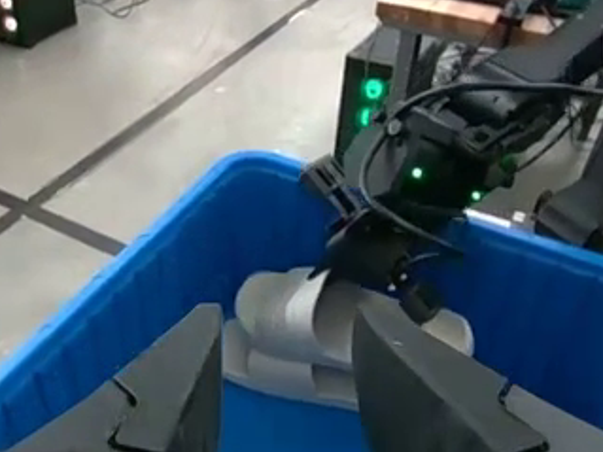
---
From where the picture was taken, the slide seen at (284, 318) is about 60 cm away.
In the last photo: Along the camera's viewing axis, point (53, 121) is 264 cm out.
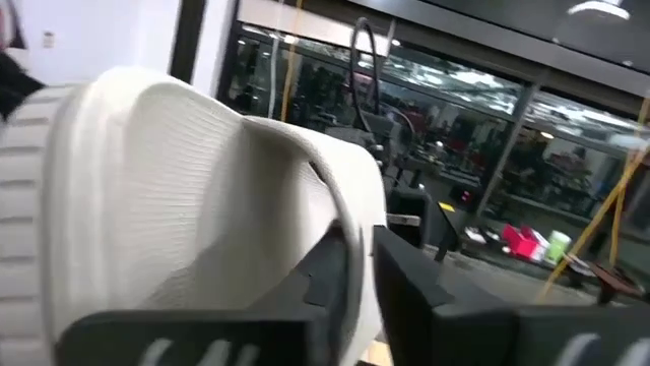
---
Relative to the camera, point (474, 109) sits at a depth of 381 cm.
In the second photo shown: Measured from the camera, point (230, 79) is 370 cm away.
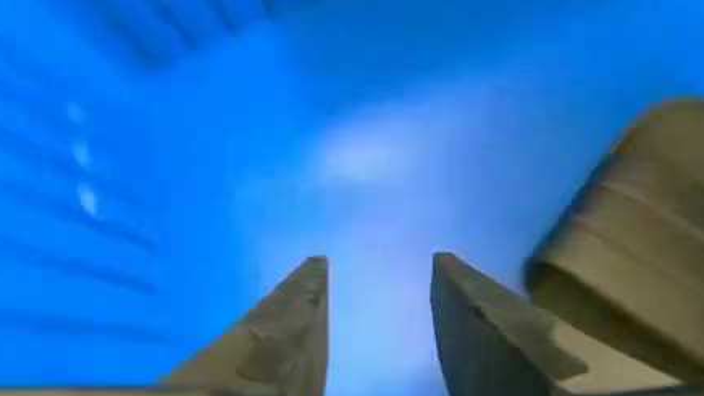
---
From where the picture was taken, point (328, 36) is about 36 cm away.
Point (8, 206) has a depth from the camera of 23 cm.
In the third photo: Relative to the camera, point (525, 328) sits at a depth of 7 cm.
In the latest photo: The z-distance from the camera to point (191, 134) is 36 cm.
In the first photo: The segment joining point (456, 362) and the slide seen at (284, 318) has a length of 53 cm.
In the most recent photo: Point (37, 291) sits 23 cm from the camera.
